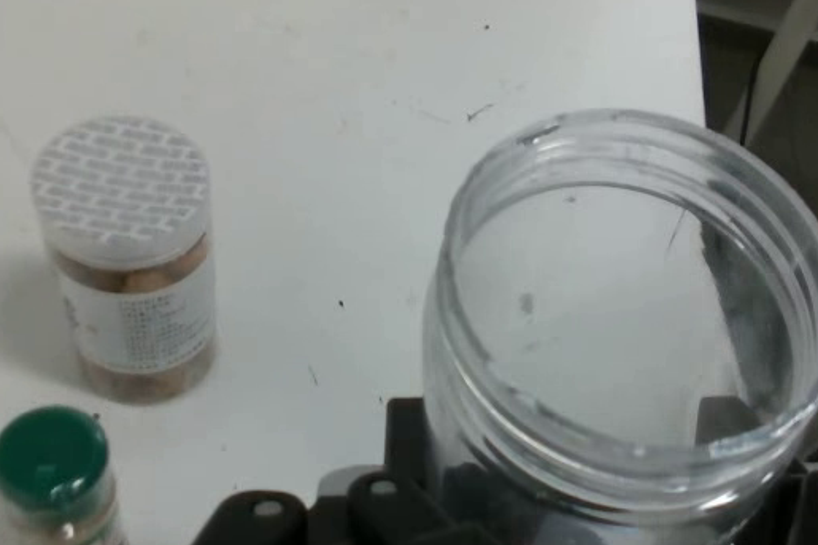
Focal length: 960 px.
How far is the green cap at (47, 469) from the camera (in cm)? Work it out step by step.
Actual size ≈ 3.5 cm
Edge pixels: (45, 511), (52, 408)
Size in pixels = √((52 - 45)² + (511 - 408)²) = 103 px
Depth = focal length · actual size / size in pixels = 960 · 3.5 / 103 = 32.6 cm
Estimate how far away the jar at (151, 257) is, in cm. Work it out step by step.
Actual size ≈ 5.7 cm
Edge pixels: (55, 263), (210, 254)
Size in pixels = √((210 - 55)² + (263 - 254)²) = 155 px
Depth = focal length · actual size / size in pixels = 960 · 5.7 / 155 = 35.3 cm
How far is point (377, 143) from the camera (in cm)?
54.7
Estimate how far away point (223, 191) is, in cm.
51.5
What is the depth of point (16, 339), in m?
0.45
